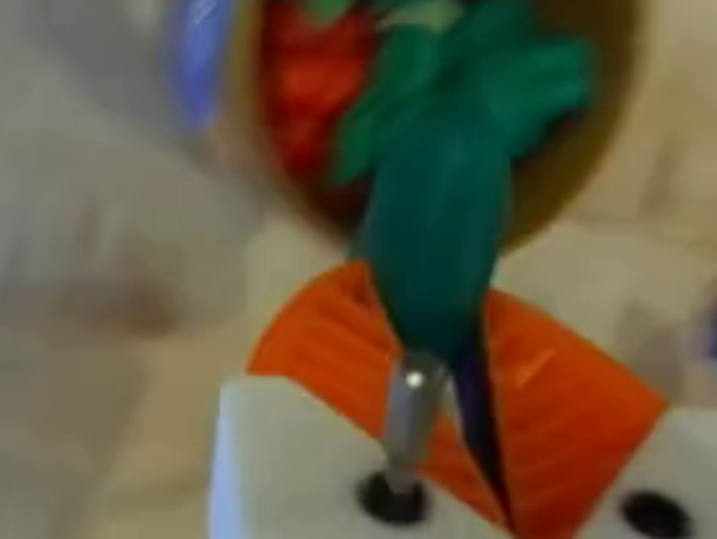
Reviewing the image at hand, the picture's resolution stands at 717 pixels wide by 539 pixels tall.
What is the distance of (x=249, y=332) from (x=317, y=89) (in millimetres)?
125

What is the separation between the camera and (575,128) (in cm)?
32.9

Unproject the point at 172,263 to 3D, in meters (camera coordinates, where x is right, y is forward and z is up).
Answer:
(-0.073, 0.362, 0.003)

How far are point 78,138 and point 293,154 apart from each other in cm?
9.0

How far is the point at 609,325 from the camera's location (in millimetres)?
480

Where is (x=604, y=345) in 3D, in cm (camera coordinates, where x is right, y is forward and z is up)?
(11.6, 48.2, -3.7)

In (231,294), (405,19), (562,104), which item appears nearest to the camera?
(405,19)

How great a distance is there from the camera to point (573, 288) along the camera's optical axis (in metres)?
0.462

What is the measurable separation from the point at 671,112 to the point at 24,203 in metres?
0.298

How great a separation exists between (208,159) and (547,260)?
0.568ft

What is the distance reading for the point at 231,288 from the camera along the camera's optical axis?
377 mm

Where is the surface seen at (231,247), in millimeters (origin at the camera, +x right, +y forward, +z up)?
(-51, 373, 9)

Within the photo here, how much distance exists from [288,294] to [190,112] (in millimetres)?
88

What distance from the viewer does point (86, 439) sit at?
1.185ft

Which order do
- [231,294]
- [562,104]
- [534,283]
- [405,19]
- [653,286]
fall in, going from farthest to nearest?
[653,286] > [534,283] > [231,294] > [562,104] > [405,19]

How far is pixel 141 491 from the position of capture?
378 millimetres

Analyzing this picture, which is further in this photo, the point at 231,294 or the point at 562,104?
the point at 231,294

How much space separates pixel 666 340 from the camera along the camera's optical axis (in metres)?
0.500

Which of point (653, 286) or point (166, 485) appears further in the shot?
point (653, 286)

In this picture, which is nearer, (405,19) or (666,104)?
(405,19)

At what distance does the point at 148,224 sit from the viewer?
0.354 m

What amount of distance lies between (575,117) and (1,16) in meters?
0.197

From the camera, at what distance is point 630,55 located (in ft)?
1.043
